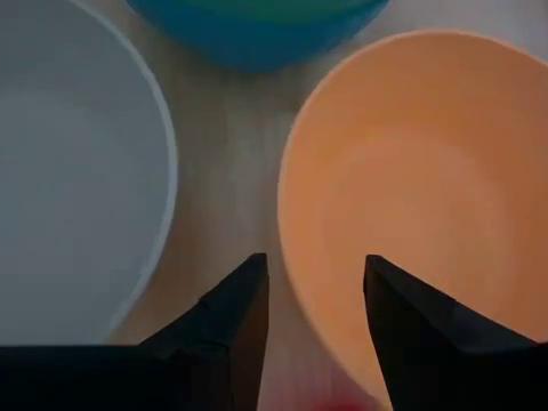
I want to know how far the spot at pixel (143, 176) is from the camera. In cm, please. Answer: 19.6cm
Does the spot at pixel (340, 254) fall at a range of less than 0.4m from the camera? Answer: yes
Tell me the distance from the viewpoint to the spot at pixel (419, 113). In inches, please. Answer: 8.0in
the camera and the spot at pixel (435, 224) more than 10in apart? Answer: no
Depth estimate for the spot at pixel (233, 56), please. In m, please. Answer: 0.169m
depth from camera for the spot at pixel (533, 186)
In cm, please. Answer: 19.6cm
